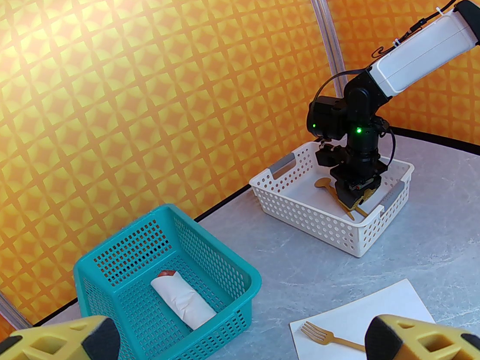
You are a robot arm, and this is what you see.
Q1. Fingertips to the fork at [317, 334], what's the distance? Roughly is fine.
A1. 34 centimetres

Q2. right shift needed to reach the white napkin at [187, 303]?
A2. no

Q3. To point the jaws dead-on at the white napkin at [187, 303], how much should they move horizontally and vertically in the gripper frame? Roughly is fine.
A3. 6 centimetres left, then 30 centimetres down

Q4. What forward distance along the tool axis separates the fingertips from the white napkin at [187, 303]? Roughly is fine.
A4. 26 centimetres

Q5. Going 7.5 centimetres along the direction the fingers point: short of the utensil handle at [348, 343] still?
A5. yes

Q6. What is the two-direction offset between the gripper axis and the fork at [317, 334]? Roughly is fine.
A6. 13 centimetres right, then 27 centimetres down

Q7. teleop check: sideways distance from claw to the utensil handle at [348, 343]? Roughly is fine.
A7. 17 centimetres right

